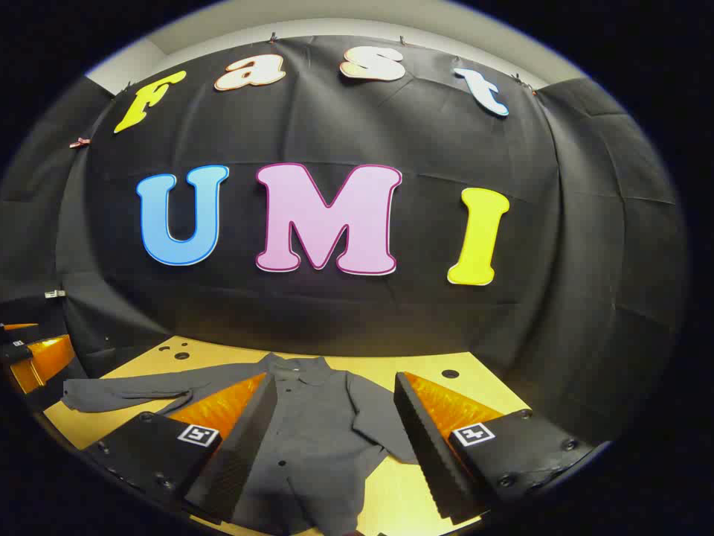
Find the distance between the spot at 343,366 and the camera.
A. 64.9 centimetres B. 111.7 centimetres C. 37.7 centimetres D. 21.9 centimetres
A.
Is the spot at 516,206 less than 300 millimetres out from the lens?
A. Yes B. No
B.
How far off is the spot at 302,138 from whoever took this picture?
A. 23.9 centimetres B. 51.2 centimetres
B.
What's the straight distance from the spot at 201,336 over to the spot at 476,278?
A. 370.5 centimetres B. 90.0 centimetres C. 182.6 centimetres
B.
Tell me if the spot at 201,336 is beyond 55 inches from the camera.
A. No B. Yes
A.
